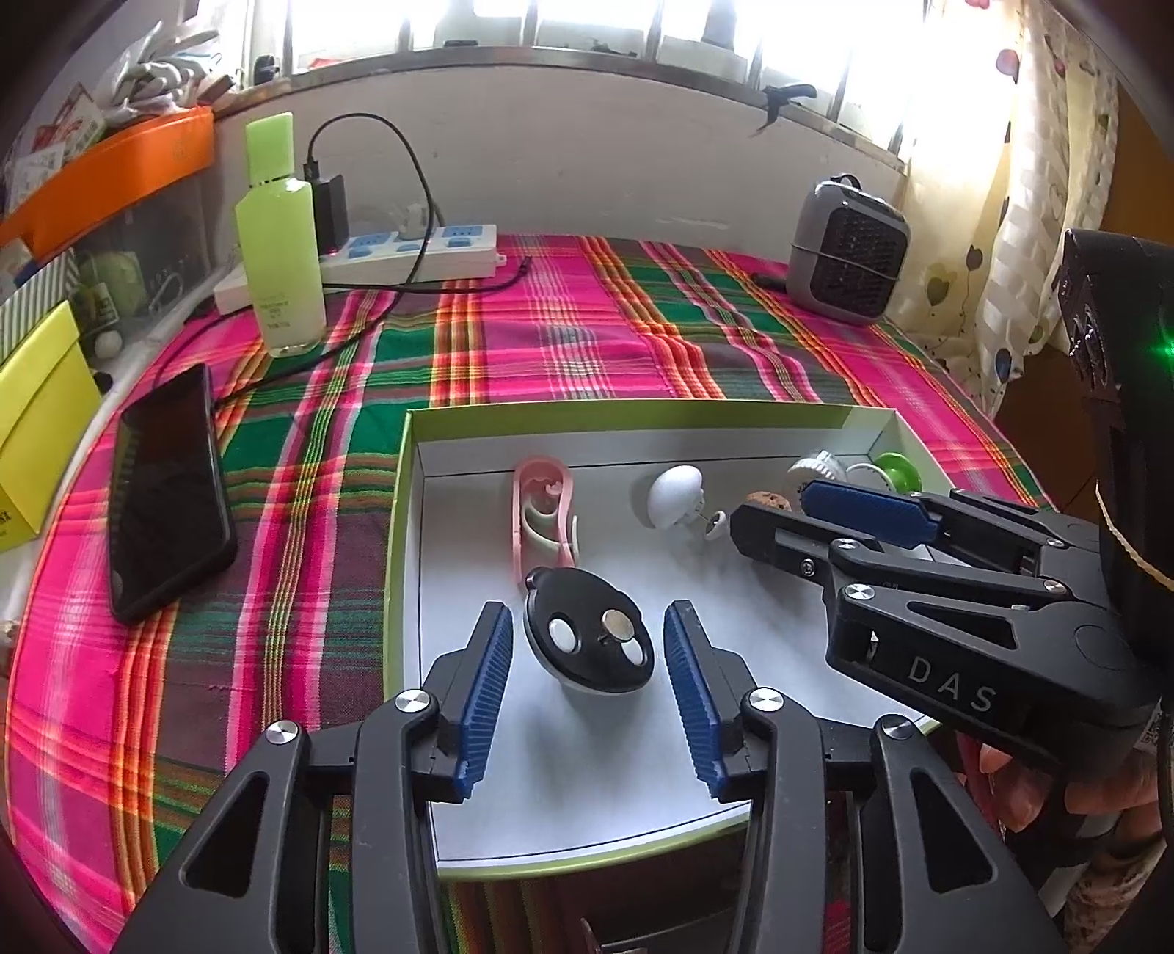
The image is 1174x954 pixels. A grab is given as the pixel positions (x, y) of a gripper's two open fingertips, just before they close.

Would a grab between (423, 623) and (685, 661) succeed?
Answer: No

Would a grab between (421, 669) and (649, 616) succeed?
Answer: No

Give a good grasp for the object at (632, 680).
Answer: [[591, 735], [605, 571]]

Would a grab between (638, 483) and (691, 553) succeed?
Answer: Yes

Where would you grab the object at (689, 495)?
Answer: [[643, 487], [696, 543]]

